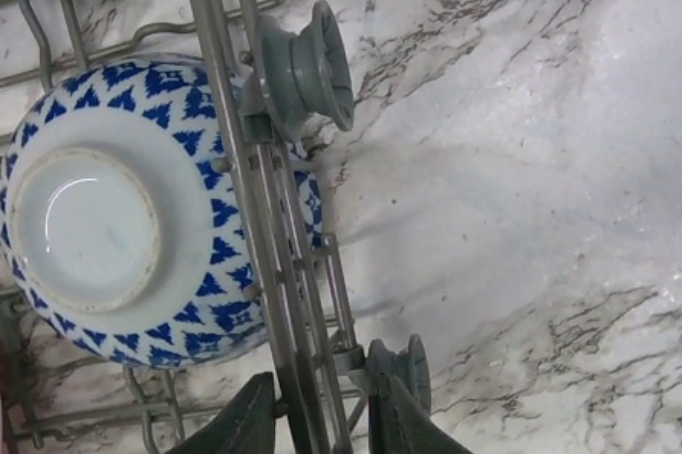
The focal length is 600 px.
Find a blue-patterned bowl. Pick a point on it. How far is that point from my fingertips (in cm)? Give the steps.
Where the fingertips would meet: pixel (332, 392), depth ≈ 14.9 cm
Blue-patterned bowl: pixel (123, 228), depth ≈ 17.3 cm
Forward = object depth - fingertip depth = 17.3 - 14.9 = 2.4 cm
Right of the fingertips ≈ -6.2 cm
Down from the fingertips ≈ -4.4 cm
Total distance = √(forward² + right² + down²) = √(2.4² + (-6.2)² + (-4.4)²) = 8.0 cm
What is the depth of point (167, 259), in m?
0.176
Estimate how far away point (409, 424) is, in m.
0.108
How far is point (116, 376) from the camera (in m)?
0.259
